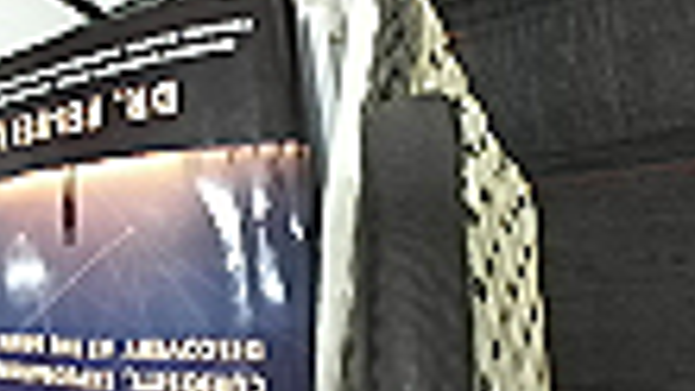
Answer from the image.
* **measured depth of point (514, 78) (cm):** 92.6
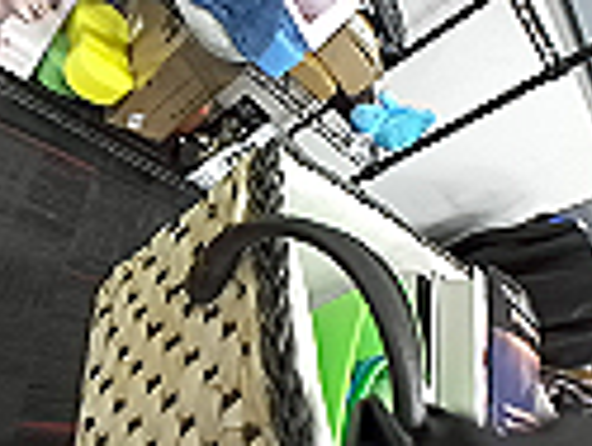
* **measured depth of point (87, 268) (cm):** 103.8
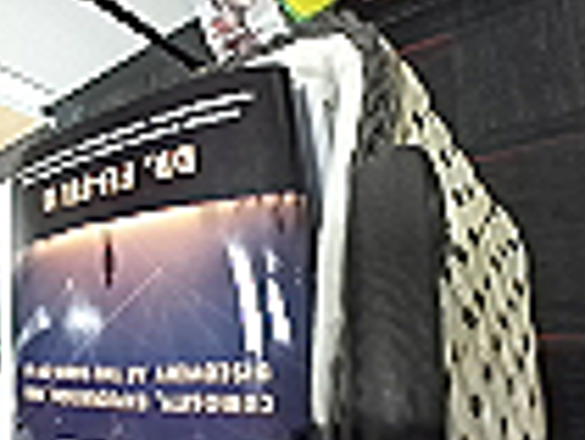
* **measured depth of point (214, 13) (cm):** 101.4
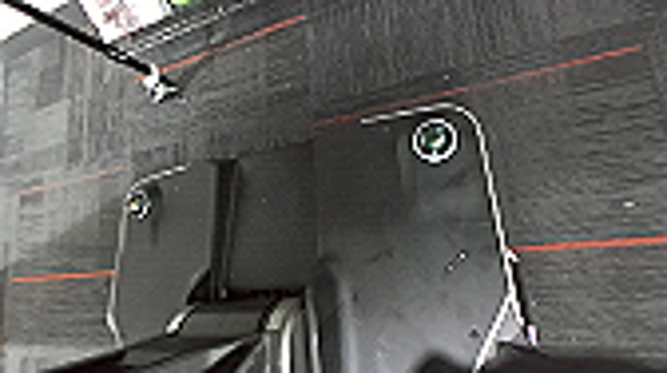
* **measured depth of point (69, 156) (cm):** 122.4
